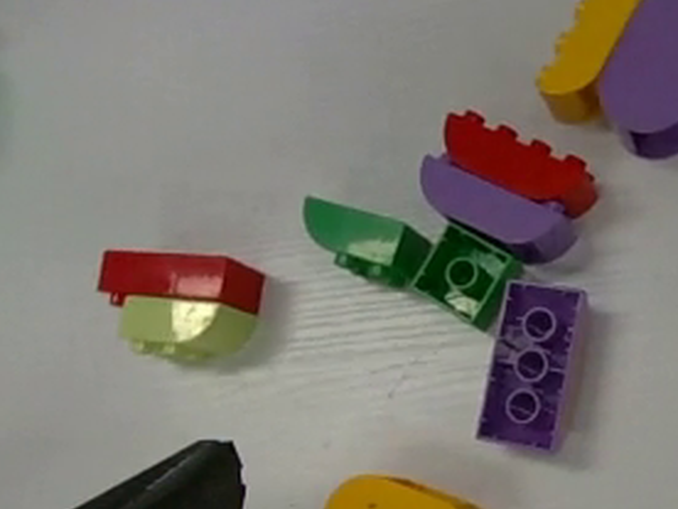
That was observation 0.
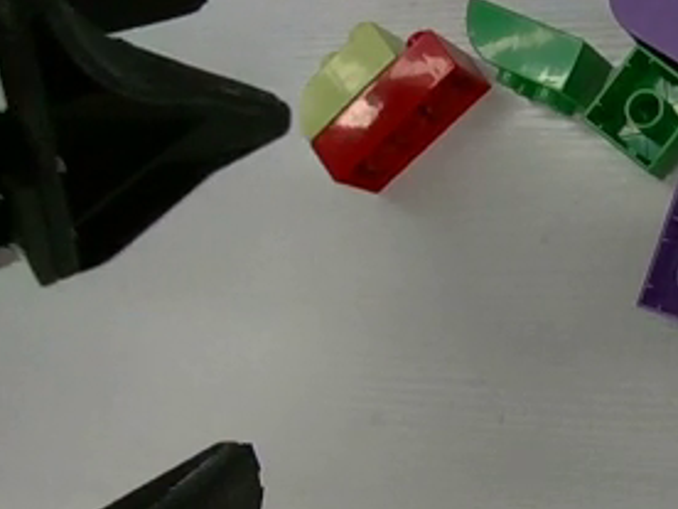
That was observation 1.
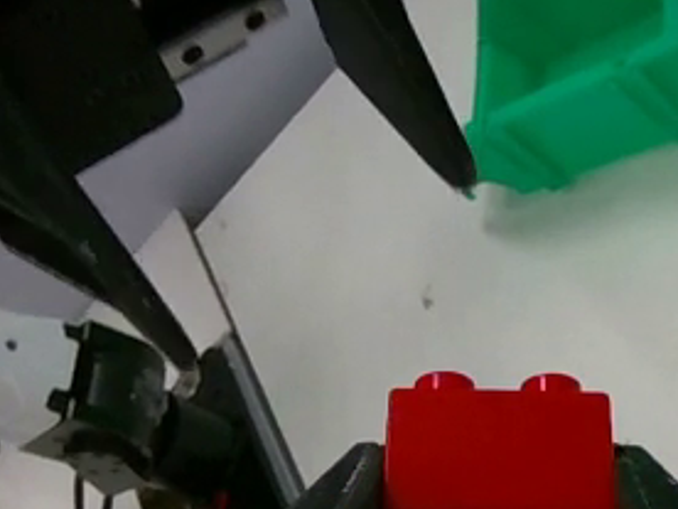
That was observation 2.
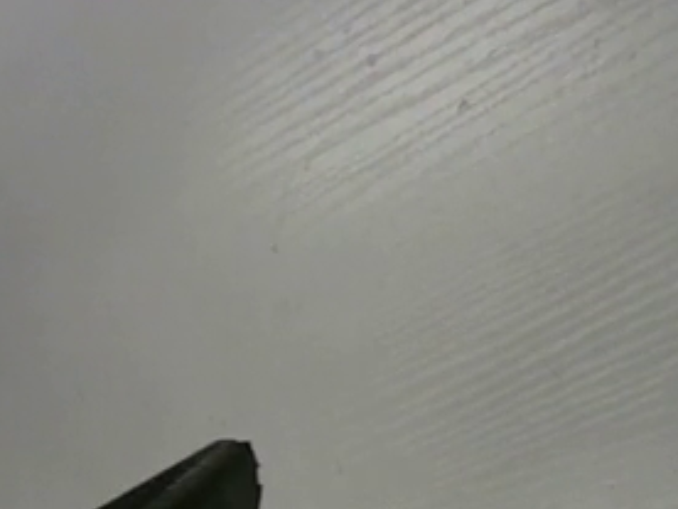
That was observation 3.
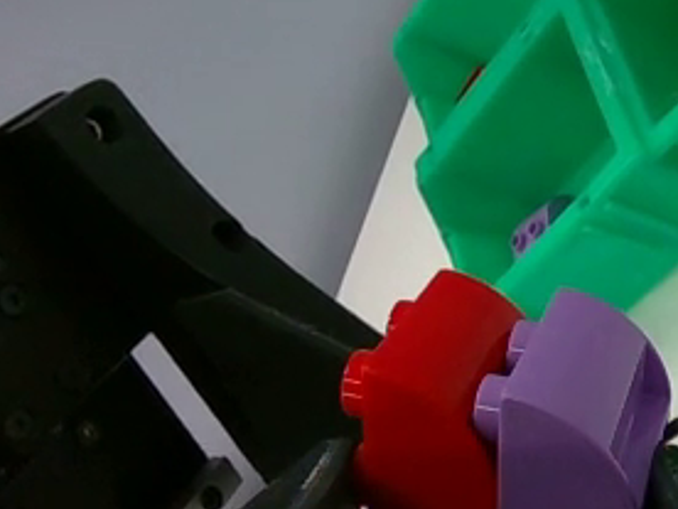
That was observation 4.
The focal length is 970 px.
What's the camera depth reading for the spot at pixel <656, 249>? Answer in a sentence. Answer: I'd estimate 430 millimeters.
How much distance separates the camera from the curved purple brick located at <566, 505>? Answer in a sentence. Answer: The depth is 122 millimeters.
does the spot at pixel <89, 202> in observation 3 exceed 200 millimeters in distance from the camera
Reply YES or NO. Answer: YES.
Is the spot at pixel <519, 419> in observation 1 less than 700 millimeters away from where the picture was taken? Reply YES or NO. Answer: YES.
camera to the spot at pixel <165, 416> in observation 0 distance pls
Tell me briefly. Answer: 452 millimeters or so.
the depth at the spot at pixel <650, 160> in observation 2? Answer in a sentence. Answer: It's about 549 millimeters away.
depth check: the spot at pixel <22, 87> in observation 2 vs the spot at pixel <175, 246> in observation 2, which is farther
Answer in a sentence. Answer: The spot at pixel <175, 246> in observation 2 is farther.
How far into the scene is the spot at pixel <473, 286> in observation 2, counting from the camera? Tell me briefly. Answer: About 604 millimeters from the camera.
